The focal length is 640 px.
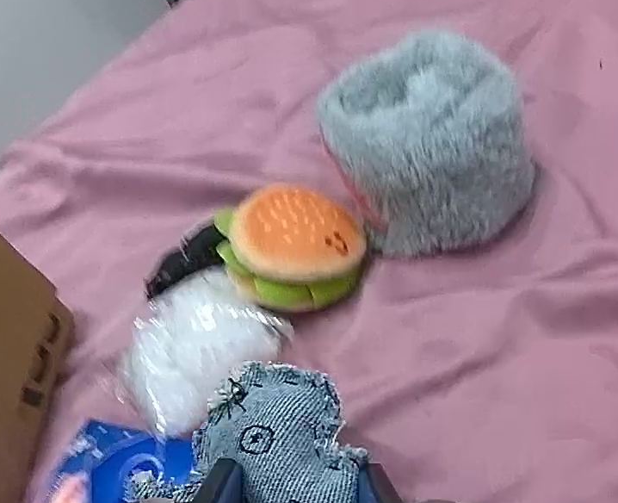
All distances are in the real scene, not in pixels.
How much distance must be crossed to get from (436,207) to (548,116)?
9.6 centimetres

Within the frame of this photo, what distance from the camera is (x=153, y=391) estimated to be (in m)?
0.22

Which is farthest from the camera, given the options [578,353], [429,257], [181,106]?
[181,106]

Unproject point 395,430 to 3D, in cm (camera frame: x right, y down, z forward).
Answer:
(2.8, 5.7, 19.9)

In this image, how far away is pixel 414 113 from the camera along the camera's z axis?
0.740 feet

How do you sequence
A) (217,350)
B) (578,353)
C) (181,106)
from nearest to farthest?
1. (578,353)
2. (217,350)
3. (181,106)

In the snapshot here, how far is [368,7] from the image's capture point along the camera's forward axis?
1.401 feet

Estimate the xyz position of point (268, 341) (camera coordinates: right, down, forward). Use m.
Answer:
(-0.014, 0.031, 0.219)

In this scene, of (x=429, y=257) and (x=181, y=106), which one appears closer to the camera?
(x=429, y=257)

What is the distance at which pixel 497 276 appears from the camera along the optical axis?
23.0 cm

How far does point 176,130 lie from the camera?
40.8cm

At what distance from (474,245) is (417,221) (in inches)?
1.02

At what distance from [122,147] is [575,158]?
11.27 inches

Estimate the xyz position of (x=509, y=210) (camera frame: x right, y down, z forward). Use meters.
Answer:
(0.077, -0.017, 0.238)

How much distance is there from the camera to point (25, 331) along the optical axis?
271mm

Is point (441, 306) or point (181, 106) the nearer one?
point (441, 306)

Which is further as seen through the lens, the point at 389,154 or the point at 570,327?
the point at 389,154

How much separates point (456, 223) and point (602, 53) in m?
0.15

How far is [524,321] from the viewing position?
0.21 meters

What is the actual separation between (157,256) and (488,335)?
0.18 meters

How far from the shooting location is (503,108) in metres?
0.23

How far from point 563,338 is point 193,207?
0.21 metres

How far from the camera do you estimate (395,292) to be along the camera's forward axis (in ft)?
0.79
